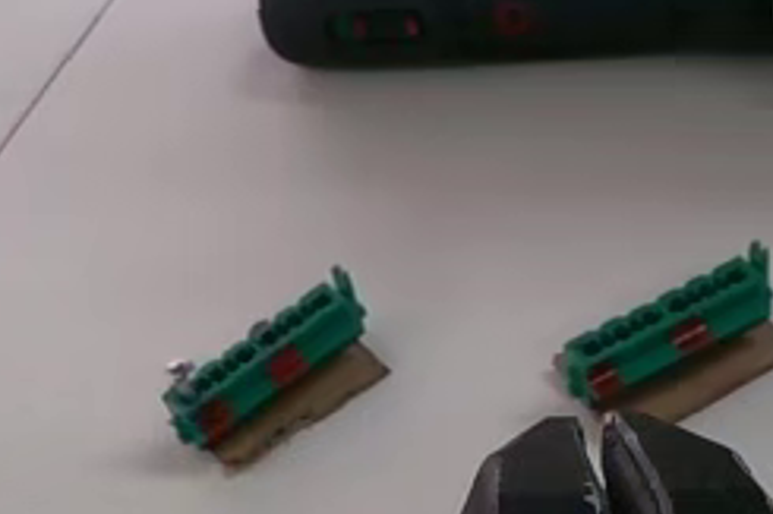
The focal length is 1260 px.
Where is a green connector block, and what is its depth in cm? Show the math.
Pixel: (720, 301)
Edge pixels: (566, 384), (767, 278)
Size in pixels = √((767 - 566)² + (384 - 278)²) = 227 px
Real size ≈ 4.8 cm
Depth = focal length · real size / size in pixels = 1260 · 4.8 / 227 = 26.6 cm
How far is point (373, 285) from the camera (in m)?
0.302
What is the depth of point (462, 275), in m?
0.299
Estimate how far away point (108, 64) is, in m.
0.386
